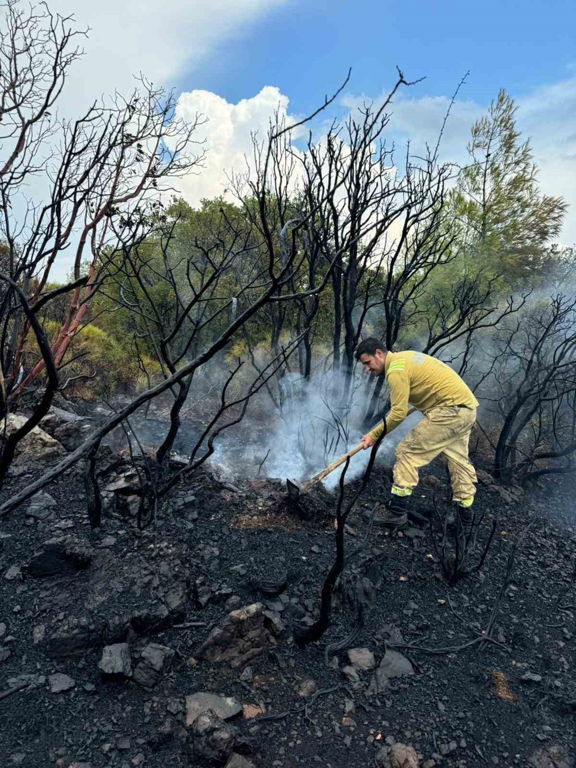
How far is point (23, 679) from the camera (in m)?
2.03
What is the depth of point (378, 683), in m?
2.26
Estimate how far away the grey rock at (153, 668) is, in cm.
215.6
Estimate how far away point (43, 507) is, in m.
3.16
